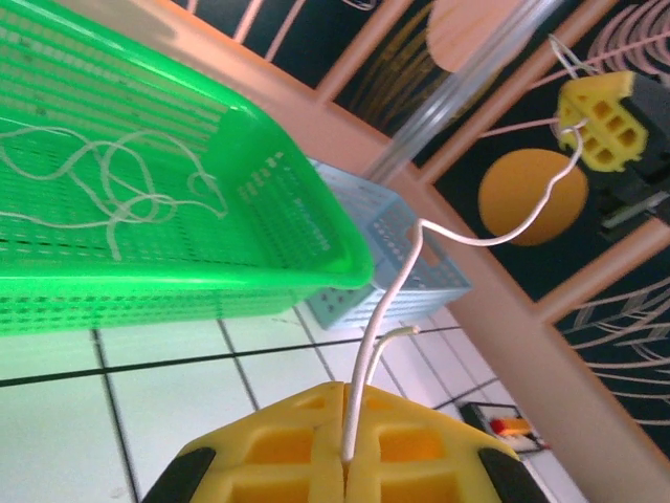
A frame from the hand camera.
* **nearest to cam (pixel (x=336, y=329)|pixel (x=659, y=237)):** pixel (x=336, y=329)
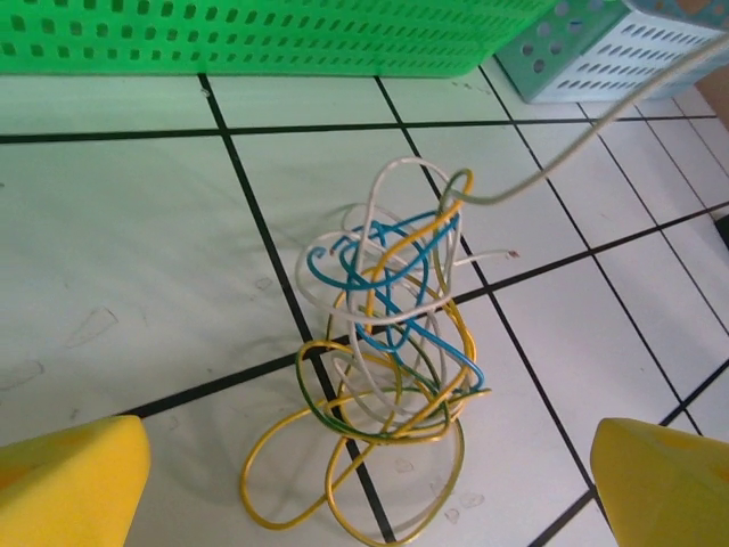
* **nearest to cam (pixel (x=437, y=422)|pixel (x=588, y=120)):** pixel (x=437, y=422)
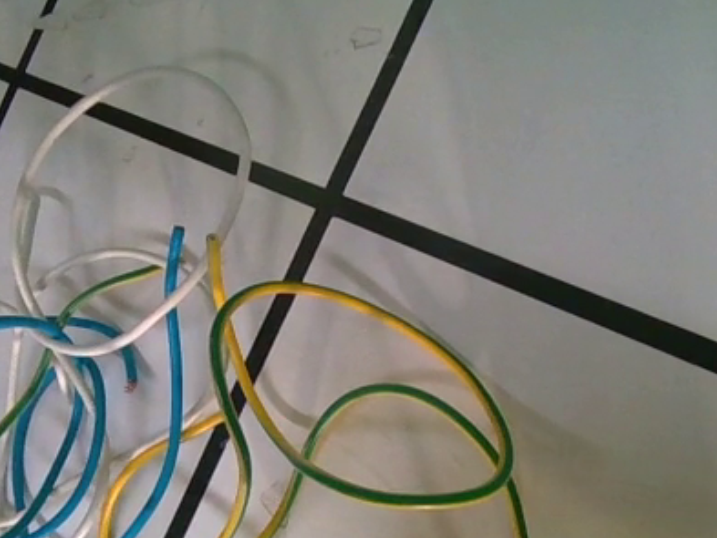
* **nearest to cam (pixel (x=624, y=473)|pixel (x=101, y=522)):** pixel (x=624, y=473)
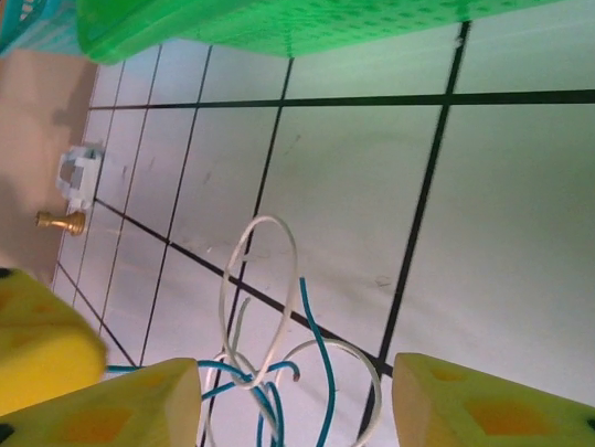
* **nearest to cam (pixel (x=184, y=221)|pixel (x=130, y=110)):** pixel (x=184, y=221)
